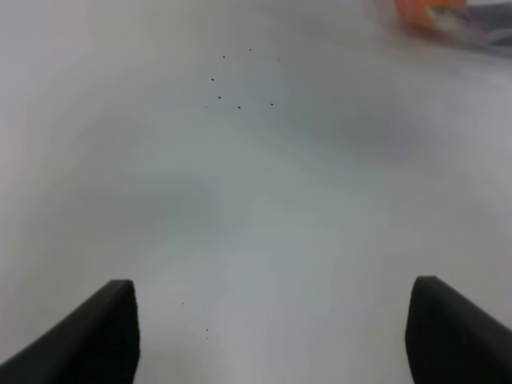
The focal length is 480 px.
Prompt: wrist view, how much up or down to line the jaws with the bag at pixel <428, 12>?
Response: Up: 0.06m.

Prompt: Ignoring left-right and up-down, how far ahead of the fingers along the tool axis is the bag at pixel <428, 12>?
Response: 0.33m.

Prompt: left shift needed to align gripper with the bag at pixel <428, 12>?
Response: No.

